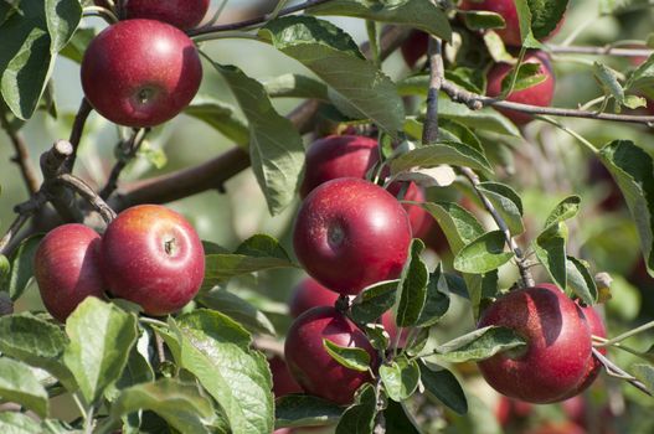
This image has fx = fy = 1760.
> Looking at this photo, what's the depth of the green leaf at pixel 267,139? I need it in cm.
122.9
> Tell me the distance between the camera and pixel 139,40. I need it in cm.
107.0
> Need depth of the cluster of apples at pixel 122,262 from the camera. I need it in cm.
101.0
> Determine the distance from pixel 139,40 to the cluster of apples at pixel 122,262. I need it in cm.
14.6
> Give me the depth of pixel 566,279. I need it in cm.
105.7
> How far off is pixel 576,345 from whoever took this picture? I need it in cm.
107.0
> Give the 3D distance separating pixel 576,345 and the green leaf at pixel 267,139. I need it in cm.
28.3
